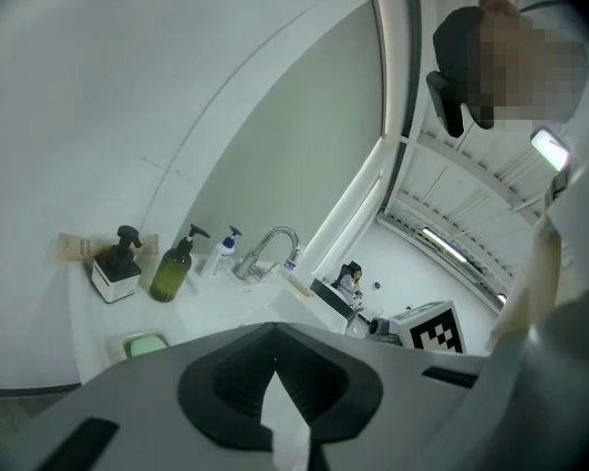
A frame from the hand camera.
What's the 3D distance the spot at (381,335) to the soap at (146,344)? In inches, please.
about 12.2 in

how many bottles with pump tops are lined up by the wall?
three

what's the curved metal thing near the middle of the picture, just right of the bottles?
it's a silver faucet.

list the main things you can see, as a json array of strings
["pump bottles", "faucet", "soap dish with green soap", "white counter", "gripper", "box with a black and white marker", "ceiling lights", "person in a dark cap", "person in the background"]

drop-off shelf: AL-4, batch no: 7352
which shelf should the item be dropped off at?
AL-4

